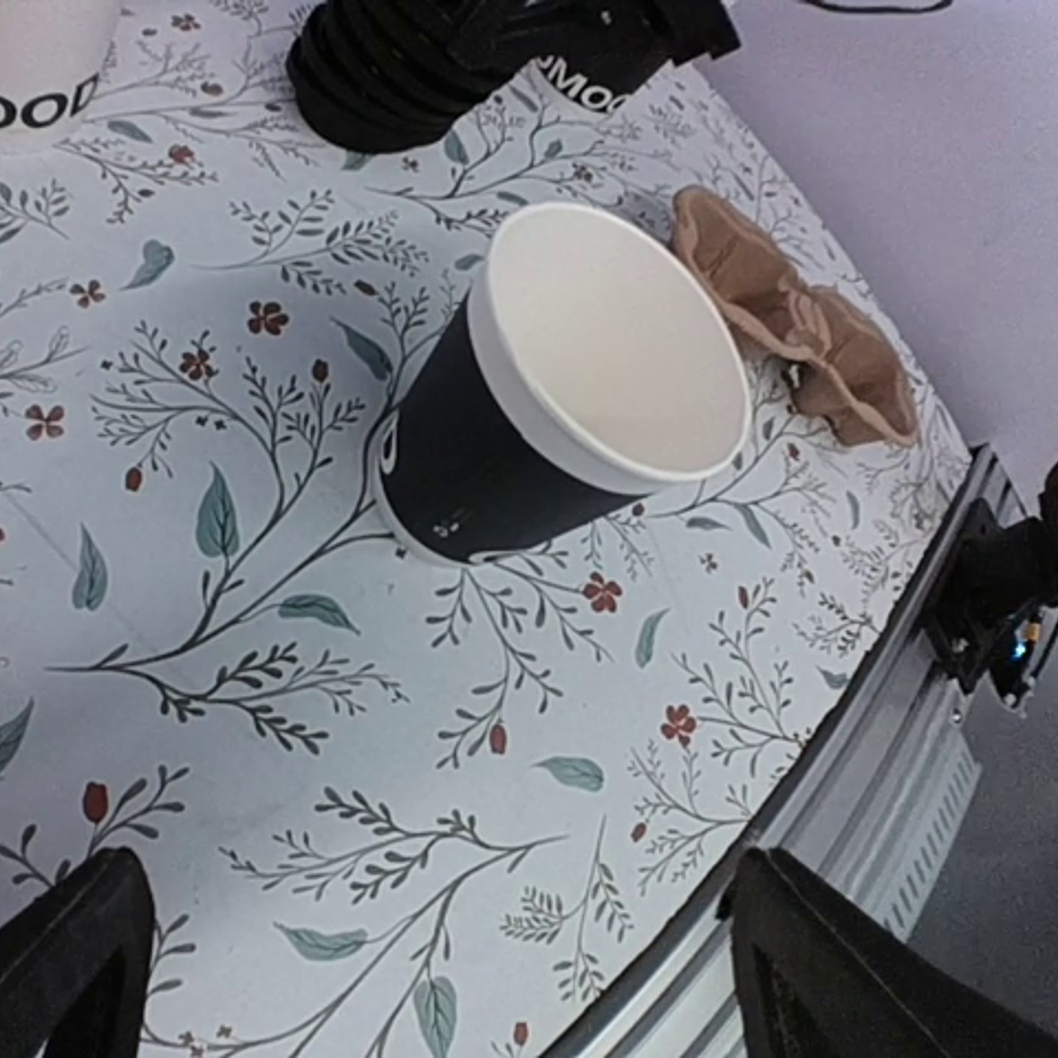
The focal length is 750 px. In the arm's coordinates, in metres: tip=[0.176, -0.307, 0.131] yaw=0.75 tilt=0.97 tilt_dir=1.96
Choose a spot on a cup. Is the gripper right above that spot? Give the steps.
Cup: pixel (523, 430)
Where the gripper would land: (240, 864)
Error right in the picture ≈ 0.038 m
Error up in the picture ≈ 0.101 m
Picture right, in the arm's axes = (cos(yaw), sin(yaw)) = (cos(0.75), sin(0.75)) = (0.732, 0.682)
Picture up, in the arm's axes = (-sin(yaw), cos(yaw)) = (-0.682, 0.732)
Move = error right × picture right + error up × picture up = 0.038 × (0.732, 0.682) + 0.101 × (-0.682, 0.732) = (-0.041, 0.100) m
New position = tip + move = (0.176, -0.307) + (-0.041, 0.100) = (0.135, -0.207) m
Length of the move = √((-0.041)² + 0.100²) = 0.108 m
Lined up (within 0.02 m)? 0.108 ≥ 0.02, so no
